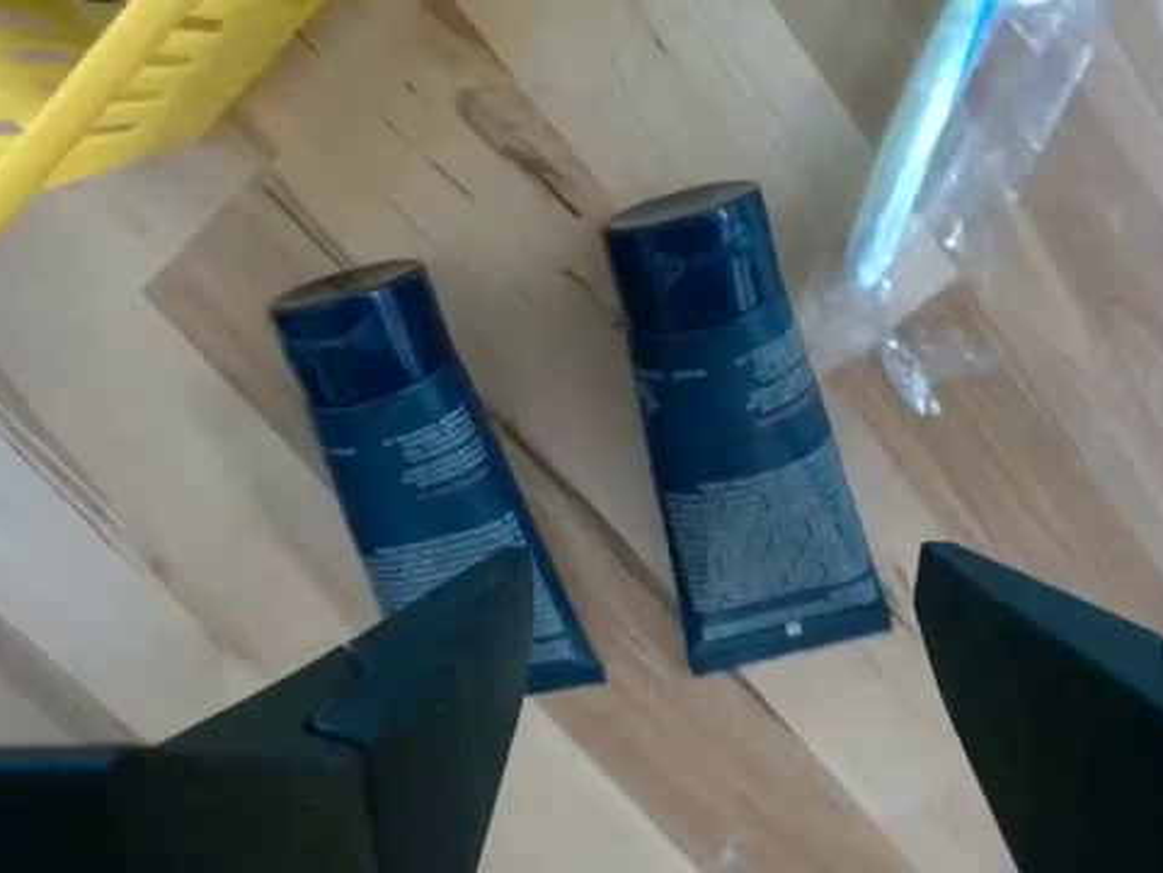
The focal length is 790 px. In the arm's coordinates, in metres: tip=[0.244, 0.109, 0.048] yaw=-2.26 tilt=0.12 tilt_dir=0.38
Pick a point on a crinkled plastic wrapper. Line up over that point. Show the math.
Crinkled plastic wrapper: pixel (1001, 64)
Spot straight below the gripper: (745, 473)
Gap right in the image ≈ 0.044 m
Gap up in the image ≈ 0.072 m
Image right, in the arm's axes = (cos(yaw), sin(yaw)) = (cos(-2.26), sin(-2.26)) = (-0.636, -0.772)
Image up, in the arm's axes = (-sin(yaw), cos(yaw)) = (0.772, -0.636)
Move = gap right × image right + gap up × image up = 0.044 × (-0.636, -0.772) + 0.072 × (0.772, -0.636) = (0.028, -0.080) m
New position = tip + move = (0.244, 0.109) + (0.028, -0.080) = (0.272, 0.029) m
Distance to move = √(0.028² + (-0.080)²) = 0.085 m
Already lined up (within 0.02 m)? 0.085 ≥ 0.02, so no
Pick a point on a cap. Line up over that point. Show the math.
Cap: pixel (689, 243)
Spot straight below the gripper: (745, 473)
Gap right in the image ≈ -0.011 m
Gap up in the image ≈ 0.042 m
Image right, in the arm's axes = (cos(yaw), sin(yaw)) = (cos(-2.26), sin(-2.26)) = (-0.636, -0.772)
Image up, in the arm's axes = (-sin(yaw), cos(yaw)) = (0.772, -0.636)
Move = gap right × image right + gap up × image up = -0.011 × (-0.636, -0.772) + 0.042 × (0.772, -0.636) = (0.039, -0.018) m
New position = tip + move = (0.244, 0.109) + (0.039, -0.018) = (0.283, 0.091) m
Distance to move = √(0.039² + (-0.018)²) = 0.043 m
Already lined up (within 0.02 m)? 0.043 ≥ 0.02, so no
